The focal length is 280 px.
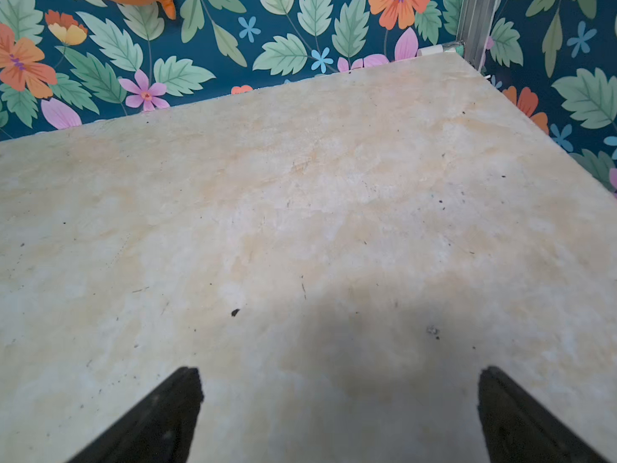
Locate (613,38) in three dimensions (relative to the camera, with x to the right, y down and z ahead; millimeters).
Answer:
(277, -164, 233)

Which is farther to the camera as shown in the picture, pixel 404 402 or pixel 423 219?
pixel 423 219

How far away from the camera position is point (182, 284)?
217 mm

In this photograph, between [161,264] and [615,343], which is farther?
[161,264]

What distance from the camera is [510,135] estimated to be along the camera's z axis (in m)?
0.27

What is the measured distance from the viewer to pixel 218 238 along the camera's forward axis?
24.0cm

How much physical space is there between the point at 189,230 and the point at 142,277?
0.05 metres

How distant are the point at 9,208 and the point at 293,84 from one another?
1.134ft

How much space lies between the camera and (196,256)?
0.23 m

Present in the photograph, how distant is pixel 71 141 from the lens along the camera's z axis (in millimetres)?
392

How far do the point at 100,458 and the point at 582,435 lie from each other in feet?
0.62

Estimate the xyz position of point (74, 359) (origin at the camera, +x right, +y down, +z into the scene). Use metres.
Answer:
(-0.152, 0.077, 0.198)

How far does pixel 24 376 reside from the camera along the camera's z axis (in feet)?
0.65

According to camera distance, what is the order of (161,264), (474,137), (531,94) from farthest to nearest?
1. (531,94)
2. (474,137)
3. (161,264)

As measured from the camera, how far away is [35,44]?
368 mm

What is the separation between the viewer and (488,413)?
7.5cm

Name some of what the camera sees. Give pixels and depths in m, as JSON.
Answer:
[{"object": "table", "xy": [311, 215], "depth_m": 0.241}]

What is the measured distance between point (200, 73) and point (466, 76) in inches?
13.95
